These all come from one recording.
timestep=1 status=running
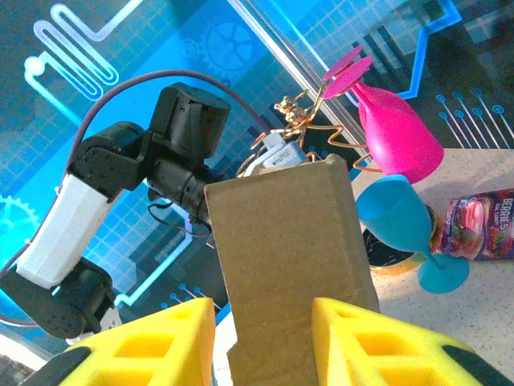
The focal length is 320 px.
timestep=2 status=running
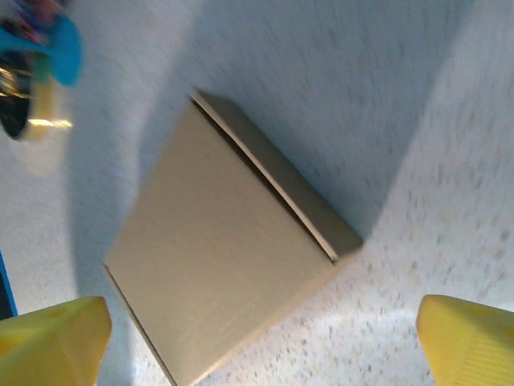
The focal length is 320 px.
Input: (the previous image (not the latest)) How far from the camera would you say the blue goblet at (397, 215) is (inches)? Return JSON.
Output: {"answer_in": 15.3}
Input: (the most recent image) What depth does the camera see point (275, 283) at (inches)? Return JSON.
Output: {"answer_in": 7.4}
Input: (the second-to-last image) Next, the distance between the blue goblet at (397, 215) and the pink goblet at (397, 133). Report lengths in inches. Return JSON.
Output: {"answer_in": 4.3}
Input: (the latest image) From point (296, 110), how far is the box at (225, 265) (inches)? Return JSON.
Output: {"answer_in": 4.5}
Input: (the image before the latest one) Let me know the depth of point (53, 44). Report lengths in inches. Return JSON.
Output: {"answer_in": 28.5}
